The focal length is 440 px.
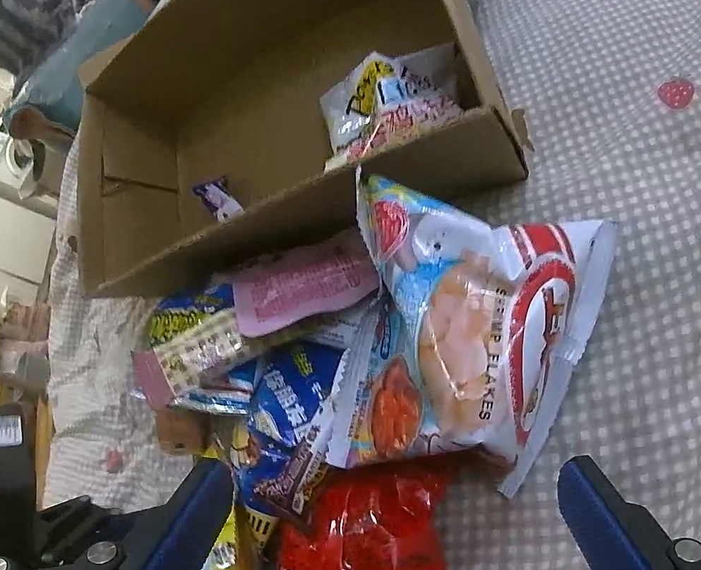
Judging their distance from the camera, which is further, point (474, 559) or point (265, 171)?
point (265, 171)

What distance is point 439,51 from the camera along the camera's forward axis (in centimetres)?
20.8

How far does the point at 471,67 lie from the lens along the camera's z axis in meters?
0.134

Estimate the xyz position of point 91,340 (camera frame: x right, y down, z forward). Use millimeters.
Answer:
(-291, 51, 421)

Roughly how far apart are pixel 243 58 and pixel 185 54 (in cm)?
4.9

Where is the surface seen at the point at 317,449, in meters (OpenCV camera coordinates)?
(-0.015, 0.067, 0.171)

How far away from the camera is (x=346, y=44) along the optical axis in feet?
0.921

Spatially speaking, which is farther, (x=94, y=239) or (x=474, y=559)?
(x=94, y=239)

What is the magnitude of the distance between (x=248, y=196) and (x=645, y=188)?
257 mm

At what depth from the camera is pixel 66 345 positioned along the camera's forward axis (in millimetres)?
437

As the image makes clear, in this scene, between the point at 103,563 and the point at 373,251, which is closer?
the point at 103,563

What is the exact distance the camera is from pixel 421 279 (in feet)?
0.469

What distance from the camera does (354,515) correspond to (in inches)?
6.10

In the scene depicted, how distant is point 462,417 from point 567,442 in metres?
0.061

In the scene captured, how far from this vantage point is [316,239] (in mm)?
243

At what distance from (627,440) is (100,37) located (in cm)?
86.4

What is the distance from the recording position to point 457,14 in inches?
5.57

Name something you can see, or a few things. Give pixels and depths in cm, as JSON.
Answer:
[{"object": "box", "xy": [243, 85], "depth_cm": 33.1}, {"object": "red bag", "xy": [367, 551], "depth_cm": 14.1}]
